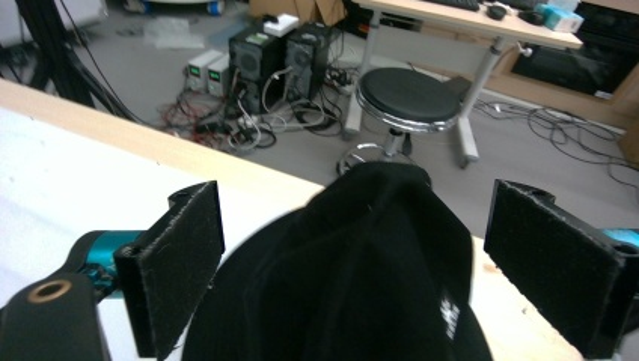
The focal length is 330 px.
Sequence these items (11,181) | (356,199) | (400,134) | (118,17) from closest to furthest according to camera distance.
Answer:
(356,199)
(11,181)
(400,134)
(118,17)

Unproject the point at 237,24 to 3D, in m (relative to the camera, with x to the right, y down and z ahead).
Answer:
(-0.642, -1.212, 2.542)

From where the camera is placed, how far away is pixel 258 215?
1.220 ft

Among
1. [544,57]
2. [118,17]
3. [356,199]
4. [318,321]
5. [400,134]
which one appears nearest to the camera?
[318,321]

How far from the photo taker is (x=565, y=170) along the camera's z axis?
1696mm

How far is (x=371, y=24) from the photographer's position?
1.562 m

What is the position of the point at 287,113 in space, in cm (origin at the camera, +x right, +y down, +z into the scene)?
(-17.0, -34.5, 170.4)

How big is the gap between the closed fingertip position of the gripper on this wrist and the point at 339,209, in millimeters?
98

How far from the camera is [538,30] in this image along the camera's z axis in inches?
44.15

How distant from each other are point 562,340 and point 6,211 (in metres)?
0.588

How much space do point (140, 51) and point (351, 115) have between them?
1391mm

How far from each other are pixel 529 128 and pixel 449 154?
70.3 cm

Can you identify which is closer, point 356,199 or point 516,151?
point 356,199

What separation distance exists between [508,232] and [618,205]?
1.999 metres

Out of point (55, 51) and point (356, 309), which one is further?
point (55, 51)

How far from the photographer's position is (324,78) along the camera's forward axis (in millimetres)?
1916

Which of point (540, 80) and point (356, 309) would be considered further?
point (540, 80)

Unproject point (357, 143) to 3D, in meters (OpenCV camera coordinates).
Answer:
(0.187, -0.178, 1.613)

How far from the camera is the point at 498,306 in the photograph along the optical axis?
1.164ft

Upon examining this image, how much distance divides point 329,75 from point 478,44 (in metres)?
0.834

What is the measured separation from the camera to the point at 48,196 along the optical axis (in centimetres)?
35.2

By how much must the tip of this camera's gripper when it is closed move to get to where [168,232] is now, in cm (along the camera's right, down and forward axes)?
(-4.1, 0.5, -4.2)

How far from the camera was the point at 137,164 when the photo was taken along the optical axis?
1.323 ft

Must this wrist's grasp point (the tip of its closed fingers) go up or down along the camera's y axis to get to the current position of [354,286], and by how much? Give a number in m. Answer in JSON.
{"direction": "down", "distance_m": 0.050}

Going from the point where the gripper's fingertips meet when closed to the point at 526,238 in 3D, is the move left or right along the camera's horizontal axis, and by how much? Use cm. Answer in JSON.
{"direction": "right", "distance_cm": 4.4}

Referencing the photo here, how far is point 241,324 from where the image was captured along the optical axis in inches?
9.56

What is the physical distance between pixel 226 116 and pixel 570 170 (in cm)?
178.5
